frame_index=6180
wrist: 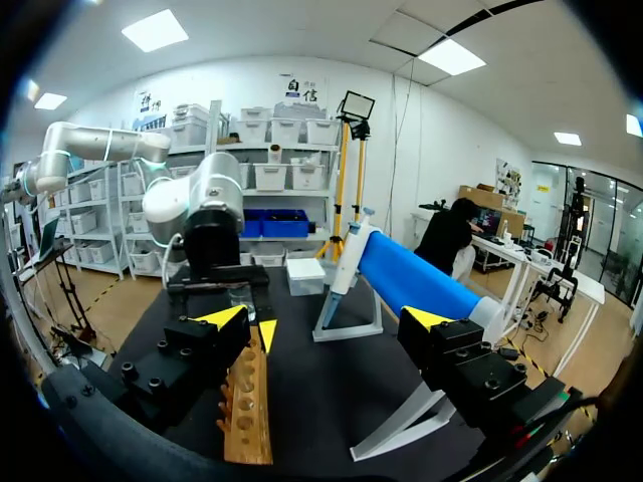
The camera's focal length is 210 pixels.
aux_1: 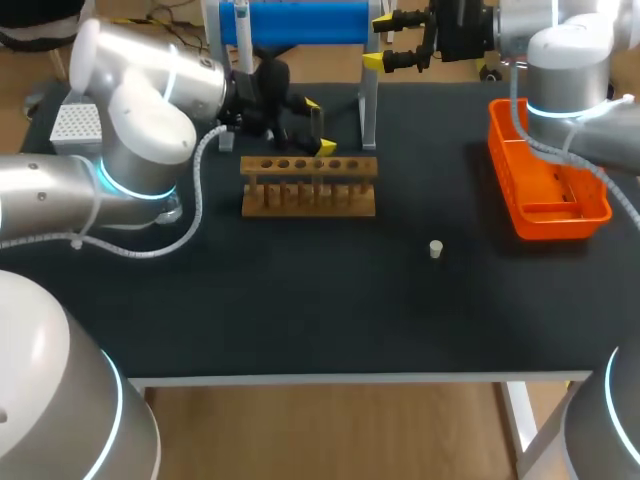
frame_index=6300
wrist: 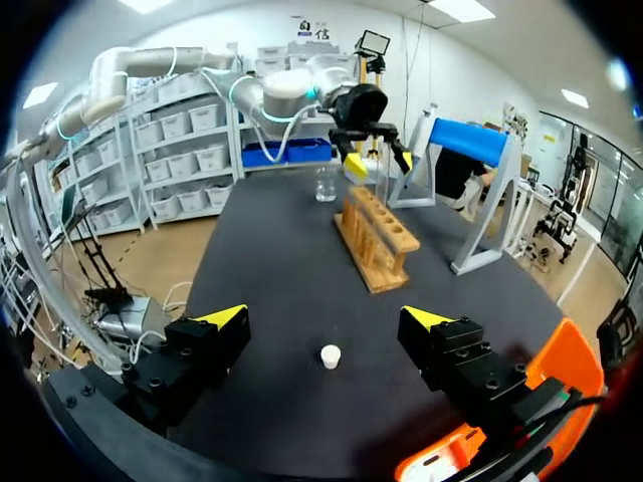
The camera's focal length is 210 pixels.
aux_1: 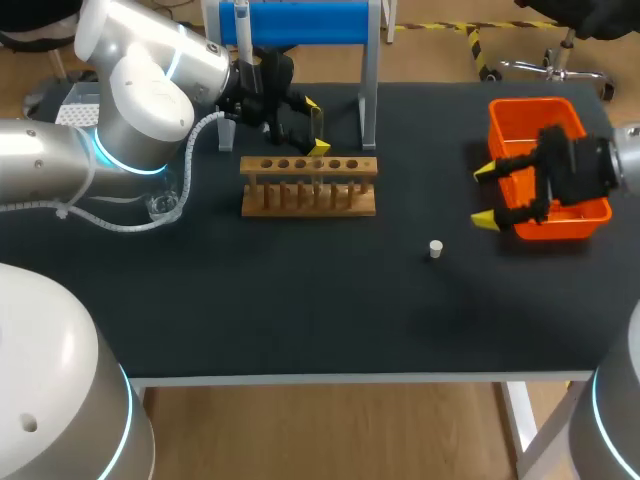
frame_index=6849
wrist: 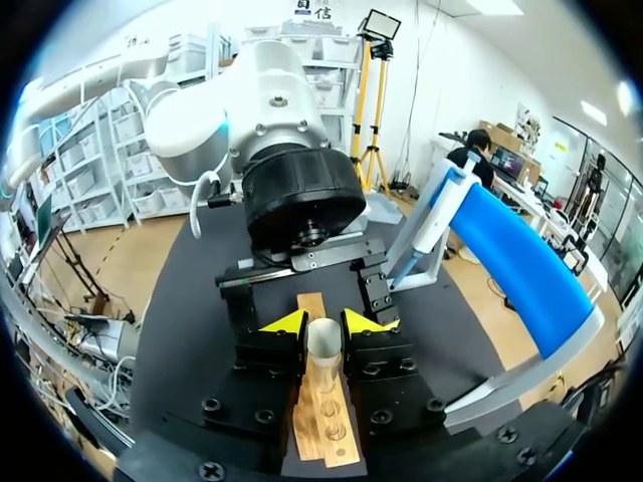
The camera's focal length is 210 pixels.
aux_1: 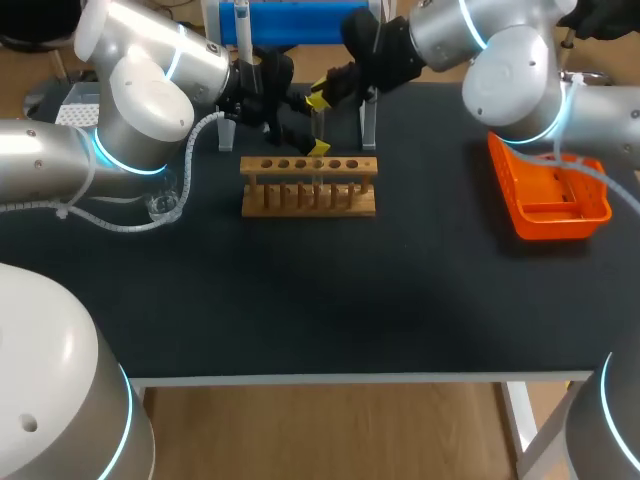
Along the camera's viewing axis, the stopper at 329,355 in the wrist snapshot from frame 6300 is 21 cm out.
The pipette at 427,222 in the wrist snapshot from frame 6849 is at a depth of 25 cm.
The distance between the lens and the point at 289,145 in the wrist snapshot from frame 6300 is 215 cm.
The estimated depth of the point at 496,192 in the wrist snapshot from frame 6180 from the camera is 305 cm.
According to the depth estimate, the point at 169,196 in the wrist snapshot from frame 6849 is 165 cm from the camera.
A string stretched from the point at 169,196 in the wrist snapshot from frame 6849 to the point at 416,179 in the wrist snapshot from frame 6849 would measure 299 cm.
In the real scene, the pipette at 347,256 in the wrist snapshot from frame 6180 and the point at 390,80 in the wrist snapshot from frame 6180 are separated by 288 cm, point to point.
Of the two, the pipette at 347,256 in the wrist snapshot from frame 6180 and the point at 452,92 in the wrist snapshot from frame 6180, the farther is the point at 452,92 in the wrist snapshot from frame 6180.
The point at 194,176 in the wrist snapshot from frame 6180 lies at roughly 34 cm from the camera.
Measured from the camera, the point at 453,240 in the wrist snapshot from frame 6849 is 183 cm away.
